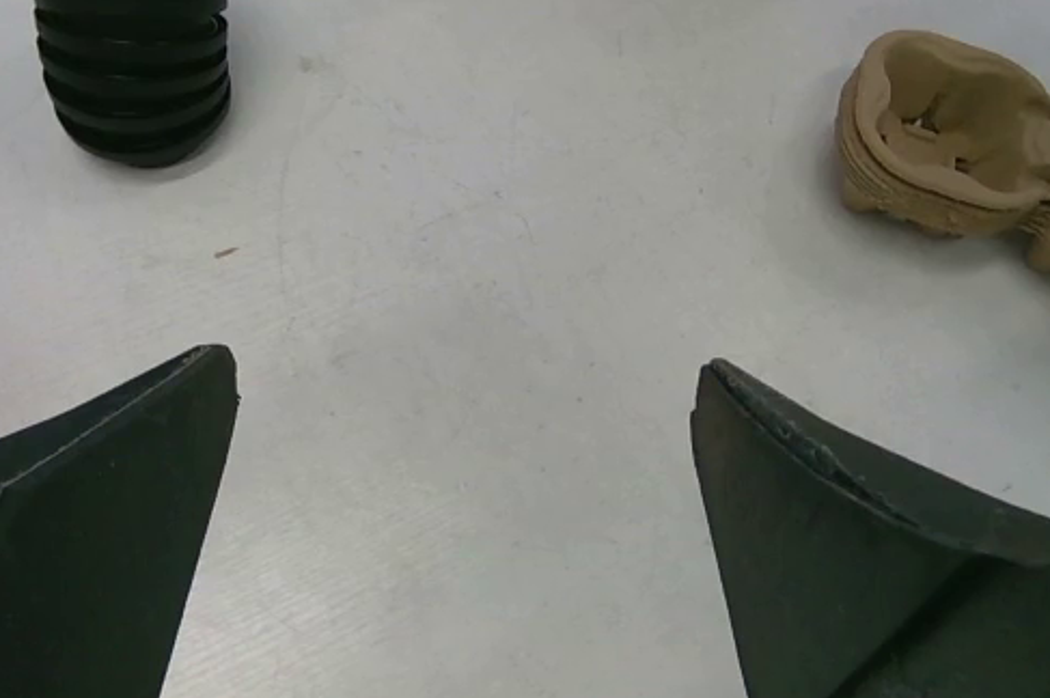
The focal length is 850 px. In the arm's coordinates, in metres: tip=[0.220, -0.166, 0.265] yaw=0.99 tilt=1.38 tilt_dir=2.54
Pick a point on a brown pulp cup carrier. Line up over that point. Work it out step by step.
Brown pulp cup carrier: at (956, 145)
Going straight down, the gripper lands at: (420, 587)
Gap right in the image ≈ 0.291 m
Gap up in the image ≈ 0.239 m
Image right, in the arm's axes = (cos(yaw), sin(yaw)) = (cos(0.99), sin(0.99)) = (0.549, 0.836)
Image up, in the arm's axes = (-sin(yaw), cos(yaw)) = (-0.836, 0.549)
Move = gap right * image right + gap up * image up = 0.291 * (0.549, 0.836) + 0.239 * (-0.836, 0.549) = (-0.040, 0.374) m
New position = tip + move = (0.220, -0.166) + (-0.040, 0.374) = (0.180, 0.208) m
Length of the move = sqrt((-0.040)^2 + 0.374^2) = 0.376 m
Lined up before the move (within 0.02 m)? 0.376 >= 0.02, so no
